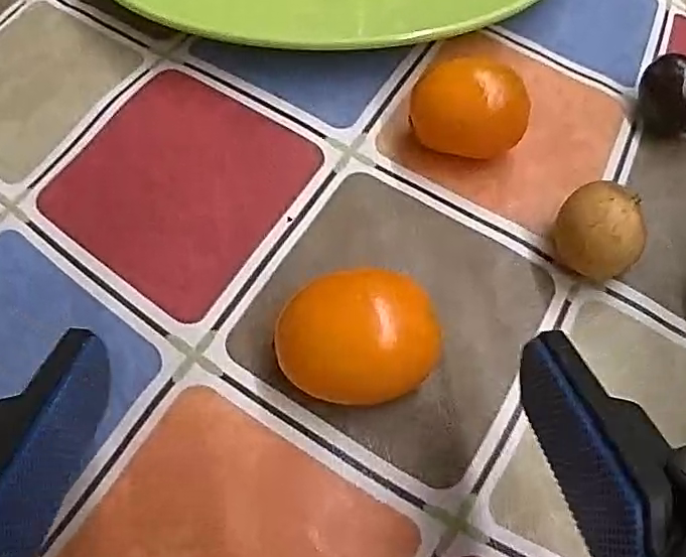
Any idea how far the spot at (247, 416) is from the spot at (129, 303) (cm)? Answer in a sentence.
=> It's about 4.5 centimeters.
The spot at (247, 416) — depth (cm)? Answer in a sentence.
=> The spot at (247, 416) sits about 14.9 centimeters away.
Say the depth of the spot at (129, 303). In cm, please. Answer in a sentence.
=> Its depth is about 16.0 centimeters.
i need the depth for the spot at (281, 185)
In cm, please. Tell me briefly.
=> 17.8 centimeters or so.
